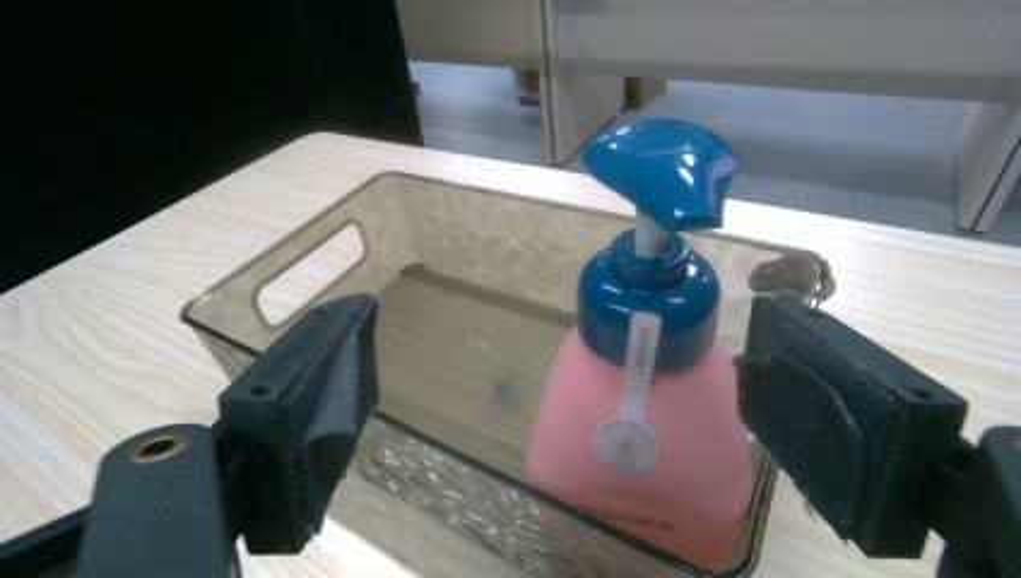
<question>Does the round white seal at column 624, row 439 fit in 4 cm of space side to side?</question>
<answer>yes</answer>
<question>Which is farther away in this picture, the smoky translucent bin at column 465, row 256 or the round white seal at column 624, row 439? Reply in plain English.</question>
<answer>Out of the smoky translucent bin at column 465, row 256 and the round white seal at column 624, row 439, the one further from the camera is the smoky translucent bin.</answer>
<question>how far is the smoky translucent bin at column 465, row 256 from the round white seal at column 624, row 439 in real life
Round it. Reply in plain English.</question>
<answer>The direct distance between the round white seal at column 624, row 439 and the smoky translucent bin at column 465, row 256 works out to 23 cm.</answer>
